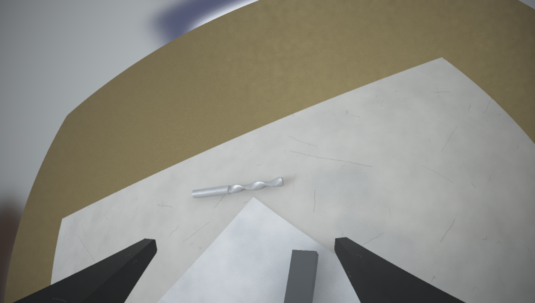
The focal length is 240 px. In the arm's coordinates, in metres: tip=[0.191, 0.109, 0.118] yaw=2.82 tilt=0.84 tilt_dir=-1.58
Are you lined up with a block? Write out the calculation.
Block: at (301, 276)
Going straight down, the gripper lands at: (288, 275)
Error right in the picture ≈ 0.014 m
Error up in the picture ≈ -0.005 m
Picture right, in the arm's axes = (cos(yaw), sin(yaw)) = (cos(2.82), sin(2.82)) = (-0.949, 0.316)
Picture up, in the arm's axes = (-sin(yaw), cos(yaw)) = (-0.316, -0.949)
Move = error right × picture right + error up × picture up = 0.014 × (-0.949, 0.316) + (-0.005) × (-0.316, -0.949) = (-0.012, 0.009) m
New position = tip + move = (0.191, 0.109) + (-0.012, 0.009) = (0.179, 0.118) m
Distance to move = √((-0.012)² + 0.009²) = 0.015 m
Lined up (within 0.02 m)? 0.015 < 0.02, so yes
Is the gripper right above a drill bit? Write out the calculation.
Drill bit: at (236, 188)
Going straight down, the gripper lands at: (288, 275)
Error right in the picture ≈ -0.049 m
Error up in the picture ≈ 0.096 m
Picture right, in the arm's axes = (cos(yaw), sin(yaw)) = (cos(2.82), sin(2.82)) = (-0.949, 0.316)
Picture up, in the arm's axes = (-sin(yaw), cos(yaw)) = (-0.316, -0.949)
Move = error right × picture right + error up × picture up = -0.049 × (-0.949, 0.316) + 0.096 × (-0.316, -0.949) = (0.016, -0.107) m
New position = tip + move = (0.191, 0.109) + (0.016, -0.107) = (0.207, 0.002) m
Distance to move = √(0.016² + (-0.107)²) = 0.108 m
Lined up (within 0.02 m)? 0.108 ≥ 0.02, so no
